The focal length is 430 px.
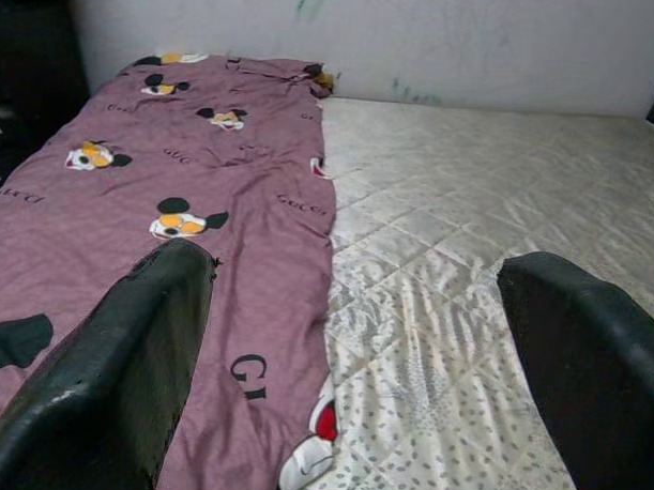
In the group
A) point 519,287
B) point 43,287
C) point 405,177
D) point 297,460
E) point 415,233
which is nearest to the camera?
point 519,287

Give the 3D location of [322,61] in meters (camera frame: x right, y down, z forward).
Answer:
(-0.013, -0.559, 1.328)

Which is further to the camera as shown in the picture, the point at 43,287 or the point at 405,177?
the point at 405,177

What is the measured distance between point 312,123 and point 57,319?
772mm

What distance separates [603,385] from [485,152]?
1.144 meters

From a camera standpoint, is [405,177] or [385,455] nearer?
[385,455]

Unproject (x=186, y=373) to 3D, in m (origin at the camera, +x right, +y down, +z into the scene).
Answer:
(-0.027, 0.025, 0.085)

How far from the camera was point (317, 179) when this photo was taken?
34.88 inches

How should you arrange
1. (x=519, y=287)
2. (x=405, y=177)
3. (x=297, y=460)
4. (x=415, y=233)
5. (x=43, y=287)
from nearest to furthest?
1. (x=519, y=287)
2. (x=297, y=460)
3. (x=43, y=287)
4. (x=415, y=233)
5. (x=405, y=177)

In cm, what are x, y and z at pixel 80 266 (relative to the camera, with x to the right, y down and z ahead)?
(-36.2, 3.2, 63.8)

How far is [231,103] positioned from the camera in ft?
3.776

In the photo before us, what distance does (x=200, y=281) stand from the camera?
8.8cm

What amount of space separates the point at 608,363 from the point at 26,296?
0.688 m

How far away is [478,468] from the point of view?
459mm

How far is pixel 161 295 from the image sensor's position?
0.233ft

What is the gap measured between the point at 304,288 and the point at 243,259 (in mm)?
114

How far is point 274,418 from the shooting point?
0.451m

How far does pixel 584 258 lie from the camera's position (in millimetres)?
780

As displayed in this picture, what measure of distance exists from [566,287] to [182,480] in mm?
376

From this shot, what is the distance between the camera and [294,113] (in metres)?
1.160

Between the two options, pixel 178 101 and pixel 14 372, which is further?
pixel 178 101

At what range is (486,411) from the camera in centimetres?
51.3

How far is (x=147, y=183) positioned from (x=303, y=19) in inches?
29.13
